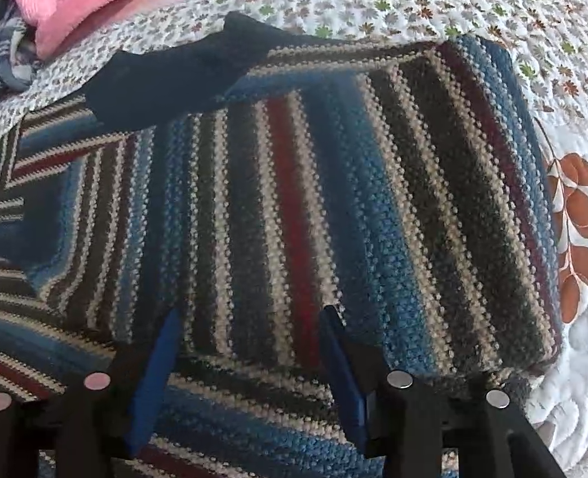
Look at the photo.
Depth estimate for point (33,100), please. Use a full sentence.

The depth of point (33,100) is 13 inches.

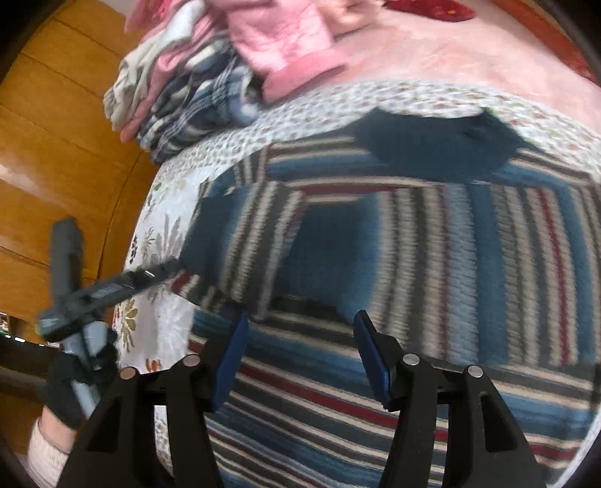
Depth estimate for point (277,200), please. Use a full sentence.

The depth of point (277,200) is 9 inches.

